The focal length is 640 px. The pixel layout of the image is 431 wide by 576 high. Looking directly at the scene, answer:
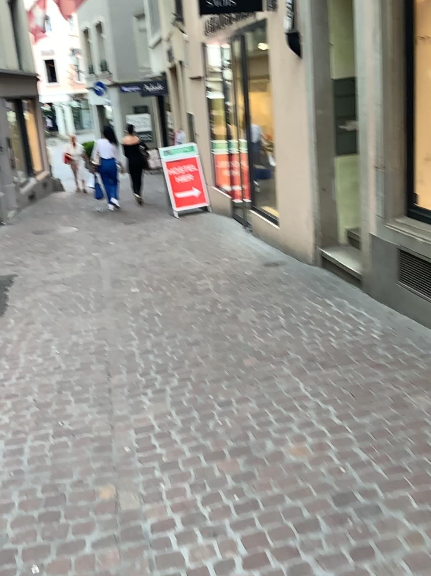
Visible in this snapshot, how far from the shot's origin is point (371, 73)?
14.1 feet

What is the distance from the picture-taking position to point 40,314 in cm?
496

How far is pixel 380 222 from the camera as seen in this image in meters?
4.58

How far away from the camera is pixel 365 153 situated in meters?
4.57

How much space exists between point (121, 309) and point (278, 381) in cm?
176

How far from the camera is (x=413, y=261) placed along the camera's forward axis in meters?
4.35

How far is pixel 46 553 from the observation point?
2.35 metres

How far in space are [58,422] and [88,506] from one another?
0.88 meters

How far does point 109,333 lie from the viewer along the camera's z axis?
4593 millimetres

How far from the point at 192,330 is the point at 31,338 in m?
1.16

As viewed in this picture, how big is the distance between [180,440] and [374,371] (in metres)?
1.22

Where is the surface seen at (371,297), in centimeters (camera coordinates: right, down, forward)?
(117, 7, 476)

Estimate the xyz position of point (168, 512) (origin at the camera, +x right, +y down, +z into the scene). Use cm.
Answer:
(-18, 89, 254)

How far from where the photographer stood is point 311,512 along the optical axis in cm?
245

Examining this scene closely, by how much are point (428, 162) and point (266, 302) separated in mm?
1561

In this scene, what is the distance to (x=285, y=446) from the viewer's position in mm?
2936

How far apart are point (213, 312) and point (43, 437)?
6.09 feet

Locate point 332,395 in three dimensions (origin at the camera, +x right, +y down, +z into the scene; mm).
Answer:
(626, 574, 3404)
